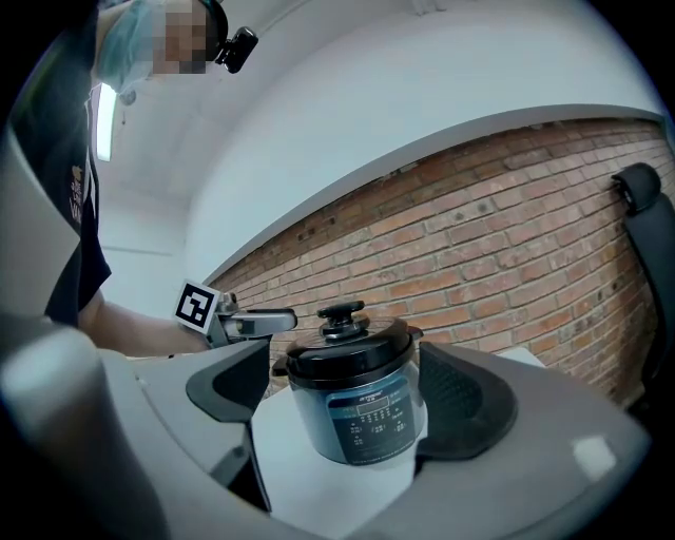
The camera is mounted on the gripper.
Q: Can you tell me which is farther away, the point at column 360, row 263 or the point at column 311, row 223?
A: I'd go with the point at column 311, row 223.
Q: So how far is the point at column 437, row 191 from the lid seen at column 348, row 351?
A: The distance is about 54.9 cm.
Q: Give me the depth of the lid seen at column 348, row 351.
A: Somewhere near 19.7 cm.
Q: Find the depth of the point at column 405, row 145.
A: The camera is 38.0 cm from the point at column 405, row 145.
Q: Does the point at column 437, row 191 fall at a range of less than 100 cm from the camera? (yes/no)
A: Yes
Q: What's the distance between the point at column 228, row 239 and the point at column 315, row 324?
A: About 78.9 cm apart.
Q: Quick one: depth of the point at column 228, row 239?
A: Roughly 91.0 cm from the viewpoint.
